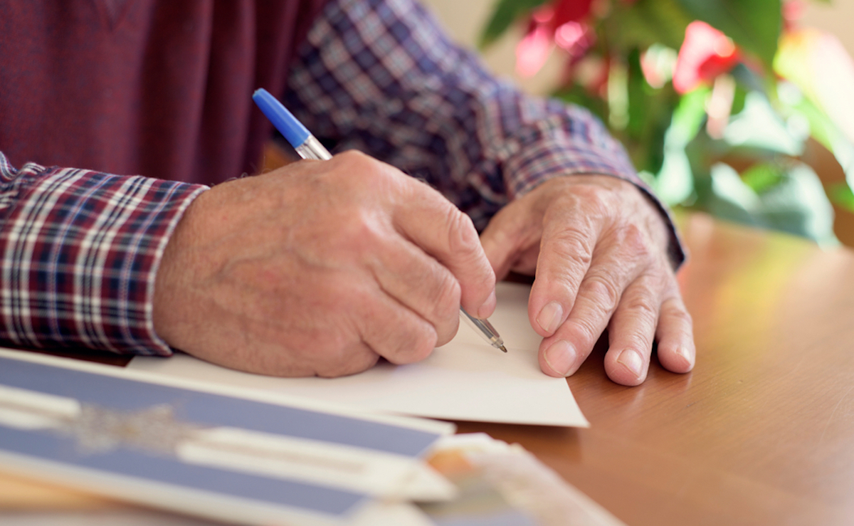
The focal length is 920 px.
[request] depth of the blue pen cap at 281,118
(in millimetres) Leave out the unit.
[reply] 308
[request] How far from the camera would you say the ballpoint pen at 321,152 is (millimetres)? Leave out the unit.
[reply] 308
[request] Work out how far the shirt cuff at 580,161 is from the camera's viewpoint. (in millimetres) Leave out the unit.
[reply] 399
